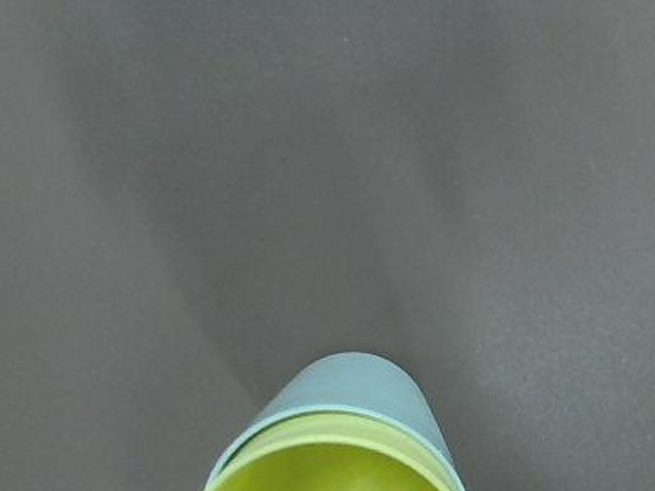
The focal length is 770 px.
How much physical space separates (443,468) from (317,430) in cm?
3.7

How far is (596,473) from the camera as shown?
0.289 metres

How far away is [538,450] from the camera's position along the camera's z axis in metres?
0.290

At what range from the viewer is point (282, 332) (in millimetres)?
292

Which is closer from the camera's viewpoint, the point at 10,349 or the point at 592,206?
the point at 592,206

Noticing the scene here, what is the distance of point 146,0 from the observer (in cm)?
27.7

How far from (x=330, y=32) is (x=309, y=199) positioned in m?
0.061

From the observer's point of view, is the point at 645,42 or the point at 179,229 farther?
the point at 179,229

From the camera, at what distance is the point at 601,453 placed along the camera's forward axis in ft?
0.943

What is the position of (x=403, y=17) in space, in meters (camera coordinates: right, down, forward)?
(0.027, -0.081, 0.268)

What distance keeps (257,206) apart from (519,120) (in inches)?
3.96

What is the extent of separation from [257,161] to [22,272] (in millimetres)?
101

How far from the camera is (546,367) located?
0.284 meters

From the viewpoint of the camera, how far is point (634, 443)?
28.6 centimetres

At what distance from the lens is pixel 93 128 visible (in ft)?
0.940

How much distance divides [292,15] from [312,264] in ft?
0.297

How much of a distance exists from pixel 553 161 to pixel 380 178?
0.205ft

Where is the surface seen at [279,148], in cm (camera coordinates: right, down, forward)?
(-1.7, -3.6, 28.1)

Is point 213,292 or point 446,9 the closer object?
point 446,9

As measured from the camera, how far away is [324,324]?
29.0 centimetres

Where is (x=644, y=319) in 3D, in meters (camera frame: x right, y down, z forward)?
(0.117, 0.027, 0.277)
